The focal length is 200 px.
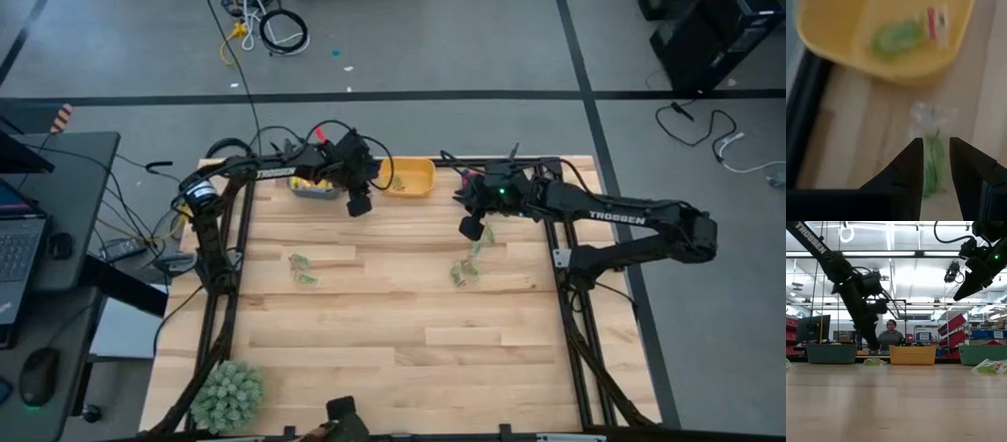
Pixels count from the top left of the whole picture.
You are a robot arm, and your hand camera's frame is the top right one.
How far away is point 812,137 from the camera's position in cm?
18.1

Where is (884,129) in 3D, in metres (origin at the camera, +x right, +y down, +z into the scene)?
(-0.009, 0.016, 0.168)

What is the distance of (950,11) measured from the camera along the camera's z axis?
6.76 inches

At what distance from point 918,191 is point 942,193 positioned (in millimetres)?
84

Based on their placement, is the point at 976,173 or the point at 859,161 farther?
the point at 859,161

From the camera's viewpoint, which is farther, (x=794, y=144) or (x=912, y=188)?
(x=794, y=144)

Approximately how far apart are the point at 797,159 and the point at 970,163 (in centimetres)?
15.1

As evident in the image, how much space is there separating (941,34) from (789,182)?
17.6 centimetres

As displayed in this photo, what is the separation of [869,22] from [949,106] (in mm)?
104

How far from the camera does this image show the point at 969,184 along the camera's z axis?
0.07 metres

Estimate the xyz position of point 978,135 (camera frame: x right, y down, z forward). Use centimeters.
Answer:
(6.5, 2.0, 15.1)

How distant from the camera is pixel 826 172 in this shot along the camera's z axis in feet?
0.57

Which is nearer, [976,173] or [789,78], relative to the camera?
[976,173]

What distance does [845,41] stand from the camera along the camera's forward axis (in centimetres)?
16.7

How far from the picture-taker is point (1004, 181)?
2.26 inches

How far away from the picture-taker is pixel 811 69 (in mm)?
174

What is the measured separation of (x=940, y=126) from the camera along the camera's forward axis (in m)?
0.16
